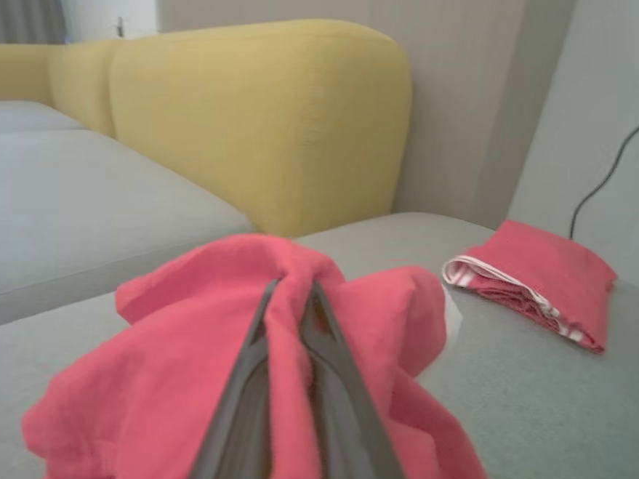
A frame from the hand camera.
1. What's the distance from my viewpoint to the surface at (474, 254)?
42.4 centimeters
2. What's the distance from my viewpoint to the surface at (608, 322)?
40.2 centimeters
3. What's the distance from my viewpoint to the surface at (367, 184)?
74.0 centimeters
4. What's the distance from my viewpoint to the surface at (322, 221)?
69.7 centimeters
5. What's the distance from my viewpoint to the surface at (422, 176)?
81.3 centimeters
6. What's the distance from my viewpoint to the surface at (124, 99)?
119.5 centimeters
